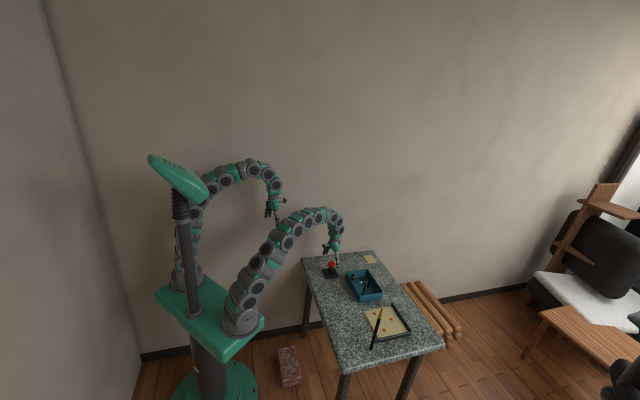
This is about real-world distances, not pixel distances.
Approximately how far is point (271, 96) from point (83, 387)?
1.60 m

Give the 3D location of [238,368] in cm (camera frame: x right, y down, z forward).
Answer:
(-57.7, 119.3, 187.8)

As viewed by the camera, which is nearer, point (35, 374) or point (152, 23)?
point (35, 374)

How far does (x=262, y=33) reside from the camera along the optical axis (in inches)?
49.19

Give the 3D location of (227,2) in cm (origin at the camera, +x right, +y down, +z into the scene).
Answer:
(-40.5, -86.5, 116.2)

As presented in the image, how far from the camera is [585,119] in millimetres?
2153

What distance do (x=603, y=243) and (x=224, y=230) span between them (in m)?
3.00

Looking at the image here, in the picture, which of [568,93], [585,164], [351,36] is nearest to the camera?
[351,36]

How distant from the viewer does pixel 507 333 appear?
246.0 cm

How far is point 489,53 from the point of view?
1.64 meters

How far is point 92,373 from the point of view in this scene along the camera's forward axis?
1252 millimetres

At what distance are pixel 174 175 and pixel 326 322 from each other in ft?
3.45

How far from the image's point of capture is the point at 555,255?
8.268 feet

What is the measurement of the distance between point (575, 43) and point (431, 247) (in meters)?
1.73

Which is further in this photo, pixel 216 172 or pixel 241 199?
pixel 241 199

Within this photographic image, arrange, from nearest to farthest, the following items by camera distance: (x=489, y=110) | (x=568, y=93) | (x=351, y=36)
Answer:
(x=351, y=36) < (x=489, y=110) < (x=568, y=93)

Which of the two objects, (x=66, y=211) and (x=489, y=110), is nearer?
(x=66, y=211)

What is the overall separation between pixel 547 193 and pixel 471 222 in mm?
828

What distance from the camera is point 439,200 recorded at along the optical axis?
2065 mm

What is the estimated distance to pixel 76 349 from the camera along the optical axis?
3.725 feet

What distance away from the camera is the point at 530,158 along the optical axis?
2.16m

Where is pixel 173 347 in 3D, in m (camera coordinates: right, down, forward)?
(-1.060, 1.067, 1.918)

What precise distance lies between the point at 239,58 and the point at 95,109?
0.68 m
